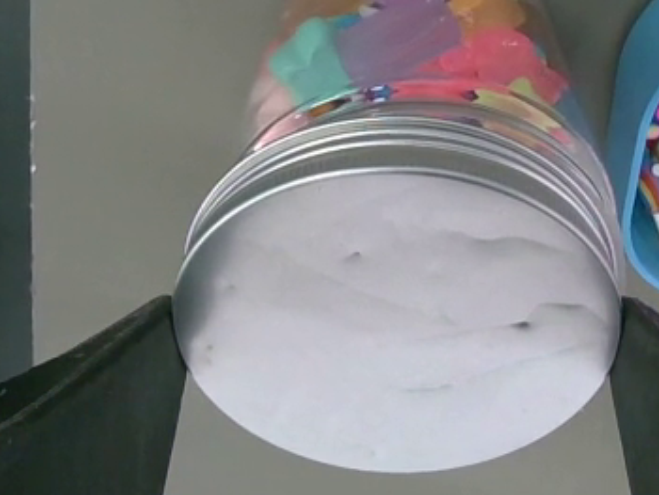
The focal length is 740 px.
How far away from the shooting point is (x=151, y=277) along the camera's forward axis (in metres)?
0.30

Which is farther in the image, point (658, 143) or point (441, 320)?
point (658, 143)

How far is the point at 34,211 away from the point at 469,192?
0.682 feet

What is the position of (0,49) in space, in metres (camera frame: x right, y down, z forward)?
(-0.104, -0.063, 0.245)

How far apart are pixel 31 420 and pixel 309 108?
0.07 m

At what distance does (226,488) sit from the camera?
0.41 metres

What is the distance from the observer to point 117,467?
0.11 metres

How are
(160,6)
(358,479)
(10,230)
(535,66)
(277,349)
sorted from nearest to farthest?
(277,349), (535,66), (160,6), (10,230), (358,479)

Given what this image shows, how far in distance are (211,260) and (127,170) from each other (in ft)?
0.47

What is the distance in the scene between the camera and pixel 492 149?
0.400ft

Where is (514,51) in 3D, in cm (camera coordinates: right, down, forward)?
(4.1, -4.4, 15.9)

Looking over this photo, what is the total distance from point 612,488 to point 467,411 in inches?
10.95

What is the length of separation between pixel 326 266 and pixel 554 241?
0.04 metres

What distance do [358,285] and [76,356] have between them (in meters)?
0.05

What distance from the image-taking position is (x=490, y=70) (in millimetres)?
150

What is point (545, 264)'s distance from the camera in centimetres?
12.4

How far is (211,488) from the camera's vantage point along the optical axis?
0.41 metres

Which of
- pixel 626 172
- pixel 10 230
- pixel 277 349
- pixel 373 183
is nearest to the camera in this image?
pixel 373 183

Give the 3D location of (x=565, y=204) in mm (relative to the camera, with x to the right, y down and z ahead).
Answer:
(40, -7, 122)

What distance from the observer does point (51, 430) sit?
3.66 inches

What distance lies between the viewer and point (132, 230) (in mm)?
282

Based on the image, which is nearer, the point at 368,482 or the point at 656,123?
the point at 656,123

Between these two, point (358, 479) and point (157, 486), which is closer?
point (157, 486)
